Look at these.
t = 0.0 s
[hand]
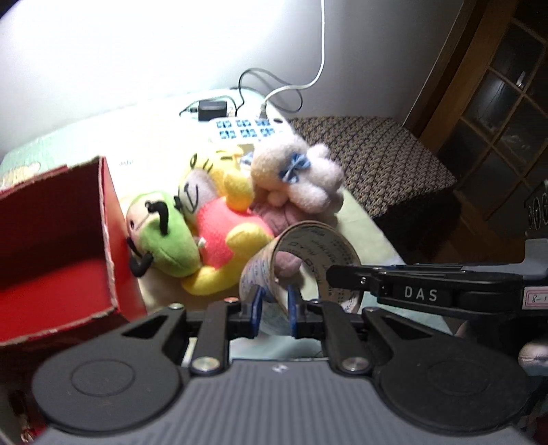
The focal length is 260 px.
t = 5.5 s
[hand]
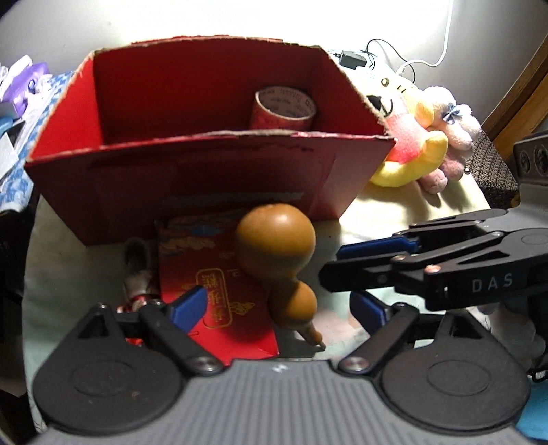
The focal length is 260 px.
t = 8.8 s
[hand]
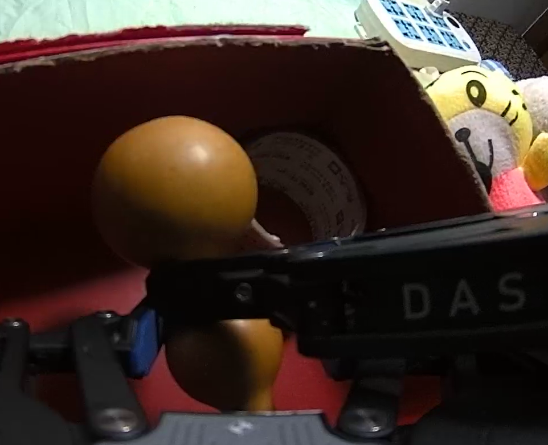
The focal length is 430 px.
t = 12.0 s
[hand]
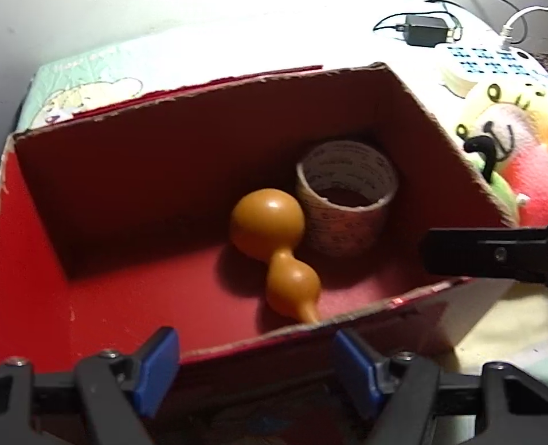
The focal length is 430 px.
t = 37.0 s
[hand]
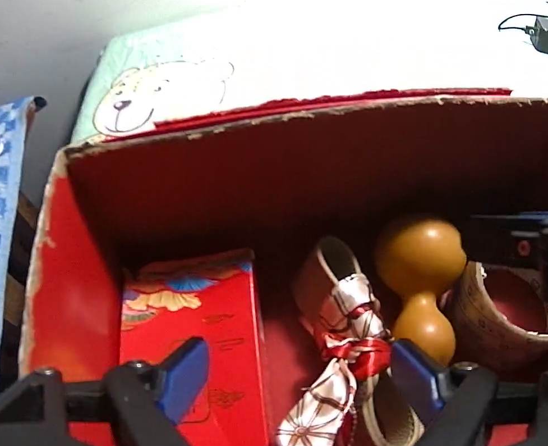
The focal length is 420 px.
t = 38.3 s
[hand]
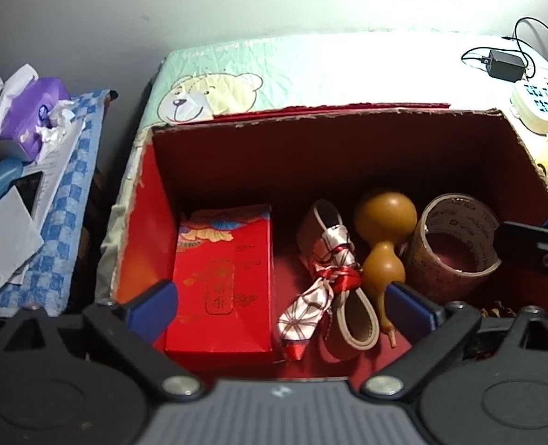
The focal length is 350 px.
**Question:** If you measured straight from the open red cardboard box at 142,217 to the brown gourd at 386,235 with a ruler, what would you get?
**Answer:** My estimate is 0.196 m.

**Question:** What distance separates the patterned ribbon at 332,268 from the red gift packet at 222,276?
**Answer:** approx 0.087 m

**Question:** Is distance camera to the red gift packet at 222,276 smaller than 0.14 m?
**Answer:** no

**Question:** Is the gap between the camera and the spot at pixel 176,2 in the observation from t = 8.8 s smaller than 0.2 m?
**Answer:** no

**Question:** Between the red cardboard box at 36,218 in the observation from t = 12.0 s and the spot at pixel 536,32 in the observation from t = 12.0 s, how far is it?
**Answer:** approx 1.078 m

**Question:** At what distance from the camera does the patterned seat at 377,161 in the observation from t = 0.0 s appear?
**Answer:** The depth is 0.888 m.

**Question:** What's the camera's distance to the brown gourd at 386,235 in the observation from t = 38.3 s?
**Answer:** 0.286 m from the camera.

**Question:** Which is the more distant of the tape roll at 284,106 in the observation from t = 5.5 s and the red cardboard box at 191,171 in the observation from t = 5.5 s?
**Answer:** The tape roll, it's more distant.

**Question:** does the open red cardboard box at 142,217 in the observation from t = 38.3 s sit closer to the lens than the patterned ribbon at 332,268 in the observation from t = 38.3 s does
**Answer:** yes

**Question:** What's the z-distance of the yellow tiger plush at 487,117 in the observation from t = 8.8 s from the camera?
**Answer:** Its depth is about 0.273 m.

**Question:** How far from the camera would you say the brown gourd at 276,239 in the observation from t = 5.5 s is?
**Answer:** Its depth is about 0.152 m.

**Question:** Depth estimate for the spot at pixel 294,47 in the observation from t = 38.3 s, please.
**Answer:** It's roughly 0.540 m from the lens.

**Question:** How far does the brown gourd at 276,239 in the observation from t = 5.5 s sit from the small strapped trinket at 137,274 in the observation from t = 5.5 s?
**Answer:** Around 0.114 m, point to point.

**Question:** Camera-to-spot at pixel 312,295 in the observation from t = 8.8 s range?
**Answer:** Somewhere near 0.077 m.

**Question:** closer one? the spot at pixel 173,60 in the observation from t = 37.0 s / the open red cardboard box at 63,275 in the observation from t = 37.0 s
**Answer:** The open red cardboard box at 63,275 in the observation from t = 37.0 s is closer.

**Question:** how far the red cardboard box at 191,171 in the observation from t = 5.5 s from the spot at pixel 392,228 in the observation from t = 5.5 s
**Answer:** Looks like 0.256 m.

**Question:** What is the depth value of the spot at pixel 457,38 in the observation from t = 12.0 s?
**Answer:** It's 0.604 m away.

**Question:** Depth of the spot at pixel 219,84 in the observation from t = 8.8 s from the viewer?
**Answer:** It's 0.177 m away.

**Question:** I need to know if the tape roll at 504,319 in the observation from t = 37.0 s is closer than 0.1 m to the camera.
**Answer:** no

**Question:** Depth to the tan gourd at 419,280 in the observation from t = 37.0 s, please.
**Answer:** Its depth is about 0.232 m.

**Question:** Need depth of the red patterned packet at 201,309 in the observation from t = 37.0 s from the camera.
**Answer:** 0.228 m.

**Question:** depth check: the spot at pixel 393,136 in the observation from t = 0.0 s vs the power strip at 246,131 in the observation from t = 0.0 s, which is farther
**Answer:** Looks like the spot at pixel 393,136 in the observation from t = 0.0 s.

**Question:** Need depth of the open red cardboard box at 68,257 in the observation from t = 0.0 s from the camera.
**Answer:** Estimated at 0.270 m.

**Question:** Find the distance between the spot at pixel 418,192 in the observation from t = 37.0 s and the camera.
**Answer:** Somewhere near 0.242 m.

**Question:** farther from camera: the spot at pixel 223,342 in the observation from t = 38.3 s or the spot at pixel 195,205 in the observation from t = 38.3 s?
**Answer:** Probably the spot at pixel 195,205 in the observation from t = 38.3 s.

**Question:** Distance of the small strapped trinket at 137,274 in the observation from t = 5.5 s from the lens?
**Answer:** The small strapped trinket at 137,274 in the observation from t = 5.5 s sits about 0.170 m away.

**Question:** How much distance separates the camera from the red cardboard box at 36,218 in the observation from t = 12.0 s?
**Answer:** It's roughly 0.286 m from the lens.

